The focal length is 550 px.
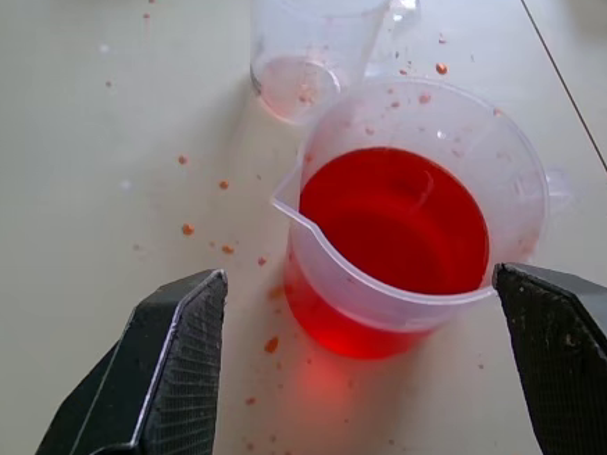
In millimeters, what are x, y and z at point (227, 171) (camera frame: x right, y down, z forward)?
(-42, -31, 308)

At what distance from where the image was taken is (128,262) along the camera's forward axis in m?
0.280

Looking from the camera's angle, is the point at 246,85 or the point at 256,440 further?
the point at 246,85

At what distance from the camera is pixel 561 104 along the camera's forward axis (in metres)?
0.355

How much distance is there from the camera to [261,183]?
307 mm

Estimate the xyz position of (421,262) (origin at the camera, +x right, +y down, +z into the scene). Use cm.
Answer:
(5.7, 1.7, 26.5)

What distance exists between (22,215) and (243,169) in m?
0.117

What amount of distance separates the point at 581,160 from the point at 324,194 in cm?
18.3

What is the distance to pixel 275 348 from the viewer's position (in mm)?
270

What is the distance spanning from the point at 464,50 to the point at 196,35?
6.74 inches

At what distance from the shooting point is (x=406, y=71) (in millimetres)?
350

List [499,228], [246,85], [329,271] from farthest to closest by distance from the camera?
[246,85] → [499,228] → [329,271]

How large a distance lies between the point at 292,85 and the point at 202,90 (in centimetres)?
6.3

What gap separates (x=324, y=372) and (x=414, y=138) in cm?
12.0

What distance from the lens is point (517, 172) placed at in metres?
0.215

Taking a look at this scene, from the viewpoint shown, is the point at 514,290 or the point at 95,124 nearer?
the point at 514,290

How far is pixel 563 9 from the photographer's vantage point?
0.389m

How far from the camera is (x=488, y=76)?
35.7cm

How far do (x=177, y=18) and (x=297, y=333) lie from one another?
20.9 cm

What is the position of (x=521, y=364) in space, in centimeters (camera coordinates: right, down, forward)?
(3.8, 2.4, 9.3)

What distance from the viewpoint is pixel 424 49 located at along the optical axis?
0.360m

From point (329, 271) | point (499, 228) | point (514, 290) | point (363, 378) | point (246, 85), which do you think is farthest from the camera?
point (246, 85)

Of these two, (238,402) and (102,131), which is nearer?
(238,402)
